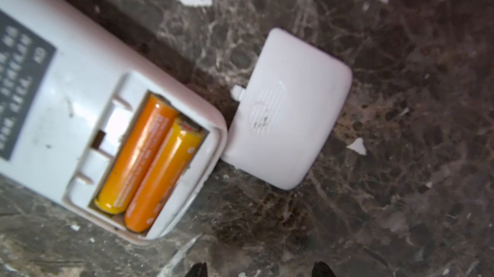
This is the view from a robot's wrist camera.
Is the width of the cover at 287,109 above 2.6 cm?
yes
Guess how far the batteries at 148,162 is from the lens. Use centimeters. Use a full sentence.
From the viewpoint of this photo, the batteries at 148,162 is 7.5 cm away.
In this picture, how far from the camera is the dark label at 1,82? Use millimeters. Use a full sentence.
From the viewpoint of this photo, the dark label at 1,82 is 62 mm away.
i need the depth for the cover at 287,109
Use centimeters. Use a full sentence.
Seen from the camera, the cover at 287,109 lies at a depth of 8.1 cm.
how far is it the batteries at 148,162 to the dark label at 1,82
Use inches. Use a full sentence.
The real-world distance between the batteries at 148,162 and the dark label at 1,82 is approximately 1.7 in.
